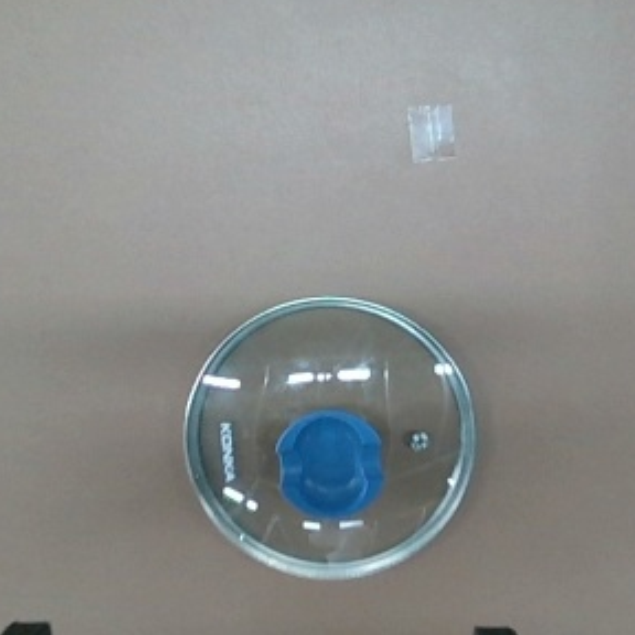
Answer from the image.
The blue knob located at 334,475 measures 53 mm across.
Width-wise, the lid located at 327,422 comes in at 170 mm.
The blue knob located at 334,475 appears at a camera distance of 456 mm.
